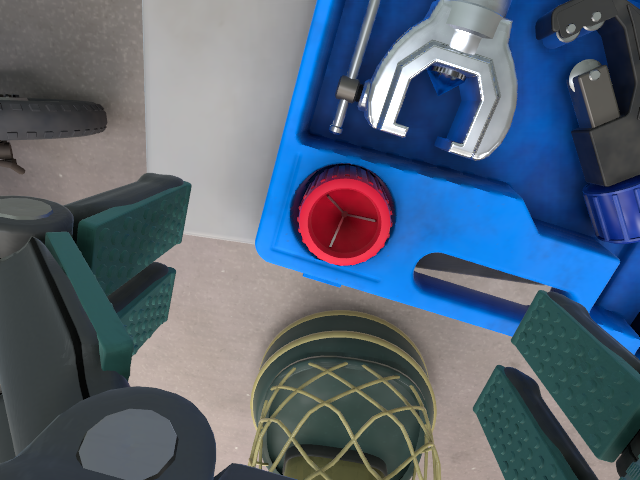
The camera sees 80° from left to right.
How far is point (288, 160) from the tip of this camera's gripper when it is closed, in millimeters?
115

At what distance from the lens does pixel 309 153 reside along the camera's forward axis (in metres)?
0.22

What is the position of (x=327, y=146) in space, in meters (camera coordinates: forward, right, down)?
(0.222, 0.004, -0.054)

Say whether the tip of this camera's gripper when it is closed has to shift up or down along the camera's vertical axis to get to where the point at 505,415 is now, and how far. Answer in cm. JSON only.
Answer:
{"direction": "down", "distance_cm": 3.3}

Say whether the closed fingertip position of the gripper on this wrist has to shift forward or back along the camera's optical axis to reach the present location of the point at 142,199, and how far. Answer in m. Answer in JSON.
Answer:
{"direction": "back", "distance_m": 0.034}

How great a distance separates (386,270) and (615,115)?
0.15 meters

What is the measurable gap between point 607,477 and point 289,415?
3.935 feet

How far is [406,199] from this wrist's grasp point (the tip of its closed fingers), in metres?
0.11

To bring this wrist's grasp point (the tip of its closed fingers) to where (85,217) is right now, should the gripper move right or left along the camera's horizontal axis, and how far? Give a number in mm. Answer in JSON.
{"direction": "left", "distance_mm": 57}

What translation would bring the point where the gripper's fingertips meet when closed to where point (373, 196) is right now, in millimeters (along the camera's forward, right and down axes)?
(79, 21, -45)

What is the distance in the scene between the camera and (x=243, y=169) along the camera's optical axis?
26.0cm

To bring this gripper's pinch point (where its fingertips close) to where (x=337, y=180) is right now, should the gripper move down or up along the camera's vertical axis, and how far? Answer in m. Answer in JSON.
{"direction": "up", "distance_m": 0.053}

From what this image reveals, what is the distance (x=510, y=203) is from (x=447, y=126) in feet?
0.20

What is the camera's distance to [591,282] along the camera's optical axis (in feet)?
0.75

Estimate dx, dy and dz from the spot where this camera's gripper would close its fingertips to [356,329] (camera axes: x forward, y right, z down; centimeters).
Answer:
(97.4, 9.7, 23.7)

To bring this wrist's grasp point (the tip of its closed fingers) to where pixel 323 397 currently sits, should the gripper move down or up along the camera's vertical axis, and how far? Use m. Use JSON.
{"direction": "down", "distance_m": 0.416}

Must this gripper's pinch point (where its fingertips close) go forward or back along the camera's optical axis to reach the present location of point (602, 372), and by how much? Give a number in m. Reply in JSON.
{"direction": "back", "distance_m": 0.038}

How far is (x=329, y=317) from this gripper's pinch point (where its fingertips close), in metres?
1.06

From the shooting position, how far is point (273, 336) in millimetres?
1266

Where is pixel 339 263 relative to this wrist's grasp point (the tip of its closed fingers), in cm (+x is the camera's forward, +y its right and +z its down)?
(9.4, 0.3, -0.8)
